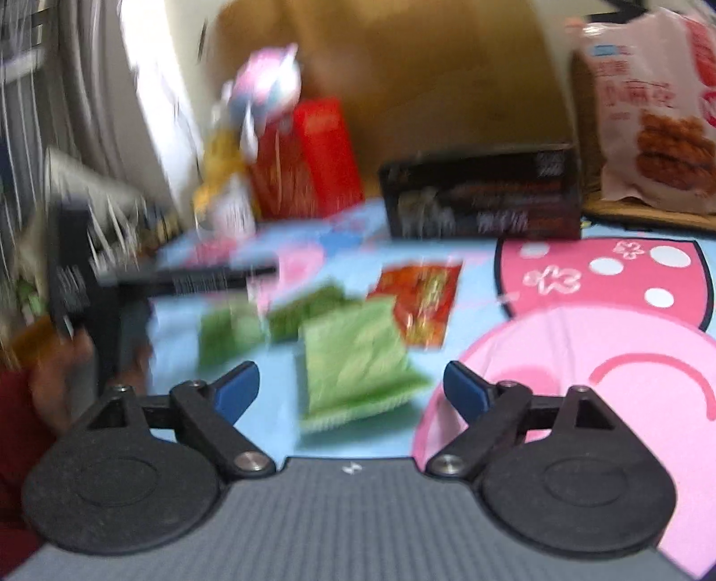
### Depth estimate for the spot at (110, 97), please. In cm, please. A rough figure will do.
76

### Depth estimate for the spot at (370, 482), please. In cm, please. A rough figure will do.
5

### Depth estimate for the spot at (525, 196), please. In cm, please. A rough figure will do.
26

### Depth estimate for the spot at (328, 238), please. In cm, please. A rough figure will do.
43

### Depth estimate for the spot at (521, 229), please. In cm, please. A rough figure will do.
27

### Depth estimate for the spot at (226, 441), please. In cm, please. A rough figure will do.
6

